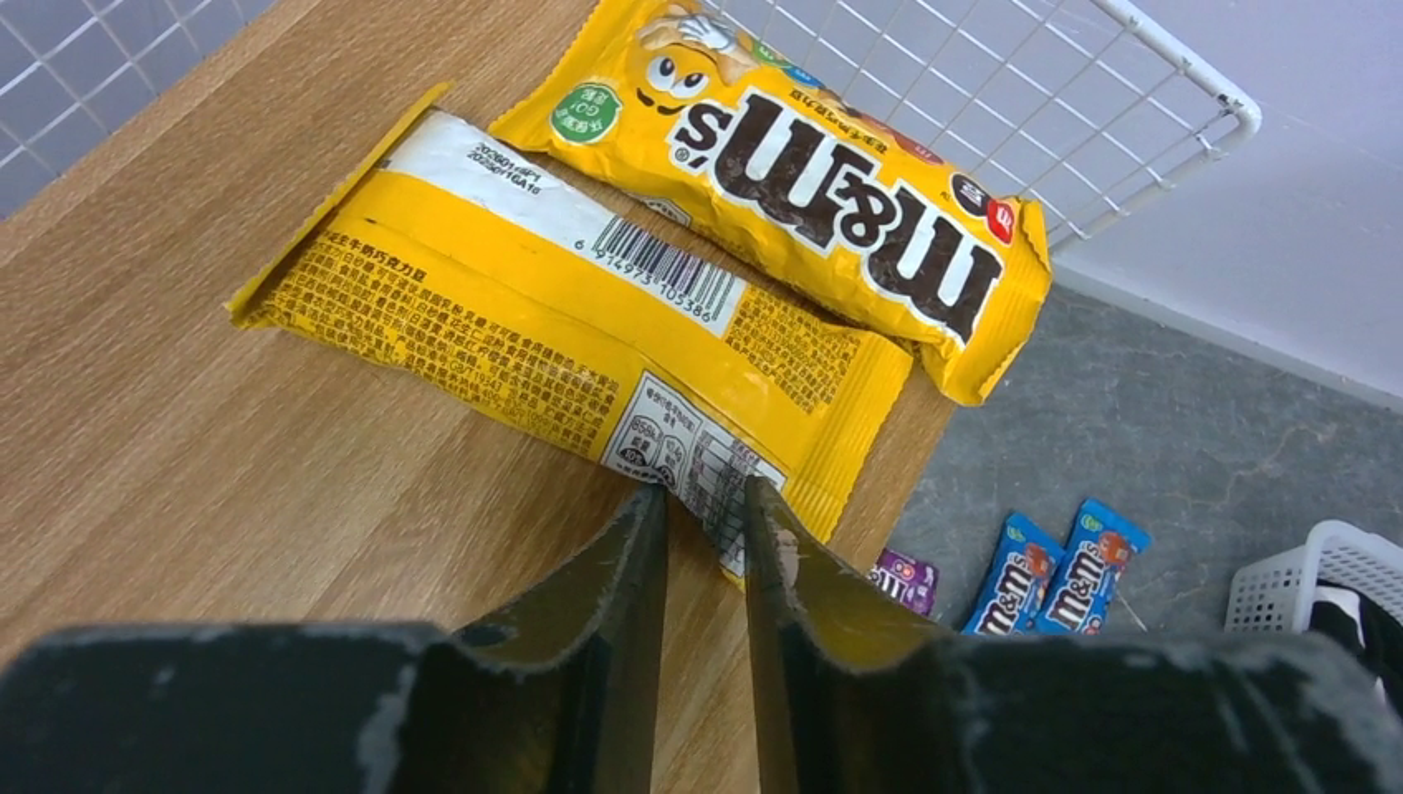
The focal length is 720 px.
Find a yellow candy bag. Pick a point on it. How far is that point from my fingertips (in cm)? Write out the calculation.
Where the fingertips would meet: at (703, 489), depth ≈ 14.9 cm
Yellow candy bag: at (674, 108), depth ≈ 16.0 cm
Forward = object depth - fingertip depth = 16.0 - 14.9 = 1.1 cm
Right of the fingertips ≈ -0.7 cm
Down from the fingertips ≈ -8.4 cm
Total distance = √(forward² + right² + down²) = √(1.1² + (-0.7)² + (-8.4)²) = 8.5 cm
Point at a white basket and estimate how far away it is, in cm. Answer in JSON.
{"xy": [1347, 558], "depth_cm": 63.4}
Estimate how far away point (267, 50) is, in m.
0.163
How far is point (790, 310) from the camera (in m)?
0.158
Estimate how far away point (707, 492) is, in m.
0.145
